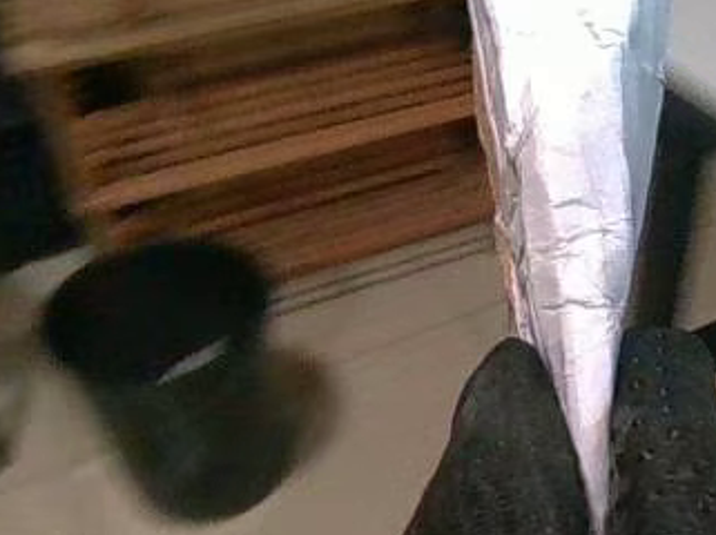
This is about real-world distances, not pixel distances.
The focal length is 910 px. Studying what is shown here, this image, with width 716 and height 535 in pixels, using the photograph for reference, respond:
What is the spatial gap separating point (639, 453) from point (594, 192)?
0.03m

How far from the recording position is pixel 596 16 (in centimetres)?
8.8

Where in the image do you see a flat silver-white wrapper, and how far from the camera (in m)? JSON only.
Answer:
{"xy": [565, 119], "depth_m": 0.086}

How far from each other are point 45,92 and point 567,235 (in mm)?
1078

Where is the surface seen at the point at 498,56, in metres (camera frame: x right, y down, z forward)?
(0.014, -0.021, 0.090)

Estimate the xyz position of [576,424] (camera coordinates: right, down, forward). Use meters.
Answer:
(0.019, 0.014, 0.079)

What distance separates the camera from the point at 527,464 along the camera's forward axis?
0.07 meters

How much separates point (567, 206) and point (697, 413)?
23 mm

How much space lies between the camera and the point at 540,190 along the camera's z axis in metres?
0.08

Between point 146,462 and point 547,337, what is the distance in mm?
961

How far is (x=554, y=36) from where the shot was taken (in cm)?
8.8

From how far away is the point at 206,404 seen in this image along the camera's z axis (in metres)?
0.95

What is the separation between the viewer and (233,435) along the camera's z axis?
3.275 ft

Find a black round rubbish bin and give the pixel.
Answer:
[163,364]

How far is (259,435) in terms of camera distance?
3.405 ft

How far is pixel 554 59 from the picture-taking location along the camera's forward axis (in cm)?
8.8
